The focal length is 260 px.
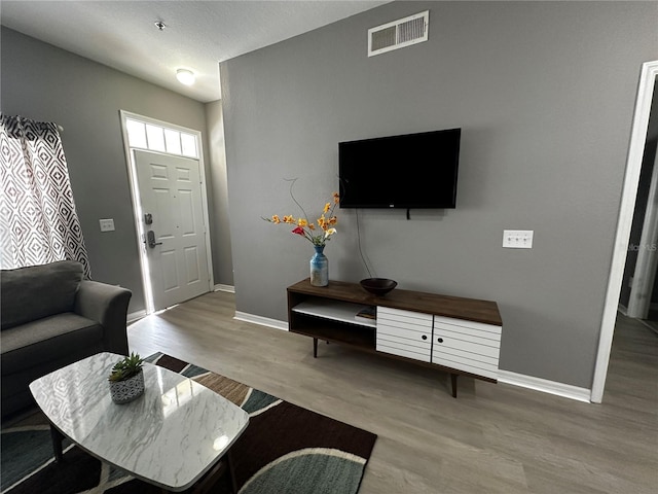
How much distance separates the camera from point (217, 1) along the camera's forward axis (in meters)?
1.97

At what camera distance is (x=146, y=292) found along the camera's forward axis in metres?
3.35

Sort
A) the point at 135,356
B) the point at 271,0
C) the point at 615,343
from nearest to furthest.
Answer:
1. the point at 135,356
2. the point at 271,0
3. the point at 615,343

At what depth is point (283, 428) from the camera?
1604 mm

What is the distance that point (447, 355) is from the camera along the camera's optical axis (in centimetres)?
176

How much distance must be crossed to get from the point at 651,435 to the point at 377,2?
3306 millimetres

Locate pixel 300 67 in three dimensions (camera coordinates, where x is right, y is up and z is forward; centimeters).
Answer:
(-26, 163, 240)

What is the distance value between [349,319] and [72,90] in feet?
11.4

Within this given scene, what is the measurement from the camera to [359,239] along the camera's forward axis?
2.36 m

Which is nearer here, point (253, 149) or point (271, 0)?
point (271, 0)

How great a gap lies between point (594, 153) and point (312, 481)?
2.44 m

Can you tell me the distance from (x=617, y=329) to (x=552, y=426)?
1992 millimetres

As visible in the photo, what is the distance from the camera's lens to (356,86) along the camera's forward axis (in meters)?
2.19

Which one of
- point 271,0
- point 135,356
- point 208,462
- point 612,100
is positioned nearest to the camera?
point 208,462

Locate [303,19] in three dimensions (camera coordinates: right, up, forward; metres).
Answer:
(-0.21, 1.86, 2.16)

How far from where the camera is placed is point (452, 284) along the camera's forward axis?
2.05m

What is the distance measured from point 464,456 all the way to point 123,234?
12.4 ft

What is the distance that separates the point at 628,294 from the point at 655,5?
313cm

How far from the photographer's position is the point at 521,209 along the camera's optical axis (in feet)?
5.92

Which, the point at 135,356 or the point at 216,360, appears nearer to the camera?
the point at 135,356

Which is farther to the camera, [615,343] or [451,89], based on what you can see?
[615,343]

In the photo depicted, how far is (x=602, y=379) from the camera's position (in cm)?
173

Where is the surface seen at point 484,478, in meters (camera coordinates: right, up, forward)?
(0.77, -1.14, 1.30)
